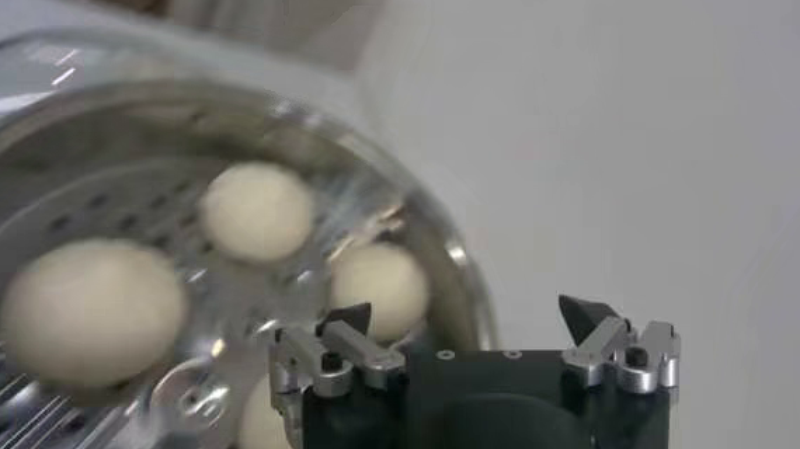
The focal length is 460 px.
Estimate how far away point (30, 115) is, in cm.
22.6
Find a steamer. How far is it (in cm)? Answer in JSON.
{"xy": [458, 274], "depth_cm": 36.1}
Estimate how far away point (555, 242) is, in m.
0.534
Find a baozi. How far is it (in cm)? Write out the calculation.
Position in the image: (257, 211)
Edges: (201, 212), (313, 212)
Size in pixels = 313 − 201 = 112 px
Physical size ≈ 7.5 cm
Distance = focal length × physical size ÷ size in pixels = 460 × 7.5 ÷ 112 = 30.8 cm
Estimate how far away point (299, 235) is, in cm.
33.7
